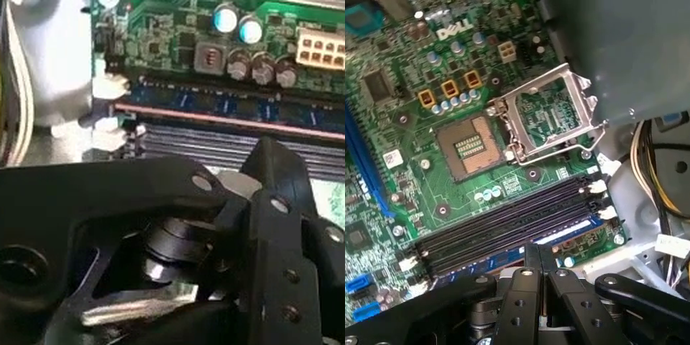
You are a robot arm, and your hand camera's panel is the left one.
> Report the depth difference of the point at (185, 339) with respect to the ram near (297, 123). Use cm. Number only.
-9.7
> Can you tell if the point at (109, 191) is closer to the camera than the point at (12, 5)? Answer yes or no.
yes
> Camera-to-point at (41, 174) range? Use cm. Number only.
9.2
